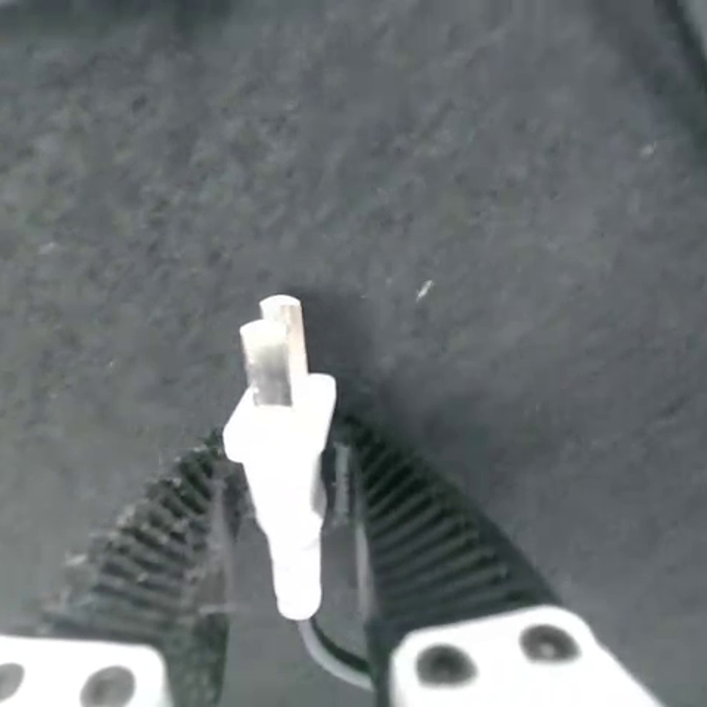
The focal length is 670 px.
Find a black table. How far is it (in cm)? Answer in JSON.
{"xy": [584, 221], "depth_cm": 10.8}
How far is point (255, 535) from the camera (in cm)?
13.4
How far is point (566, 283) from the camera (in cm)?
11.2
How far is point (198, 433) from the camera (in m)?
0.122
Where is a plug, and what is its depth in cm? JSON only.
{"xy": [277, 420], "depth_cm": 10.7}
